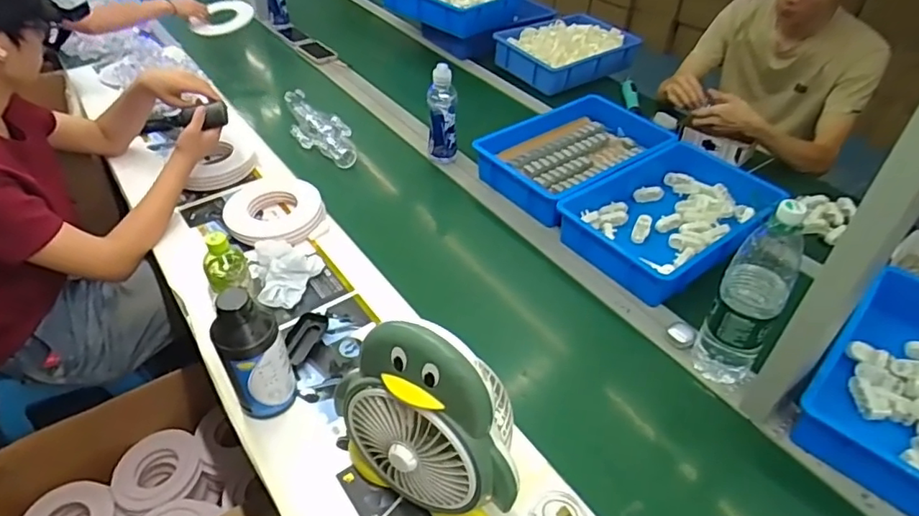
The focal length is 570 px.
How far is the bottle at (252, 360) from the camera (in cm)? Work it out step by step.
Edges: (225, 290), (282, 413)
True size ≈ 19.5 cm
Size in the image = sqrt((282 - 225)^2 + (413 - 290)^2) = 136 px
Distance = focal length * true size / size in the image = 570 * 19.5 / 136 = 81.7 cm
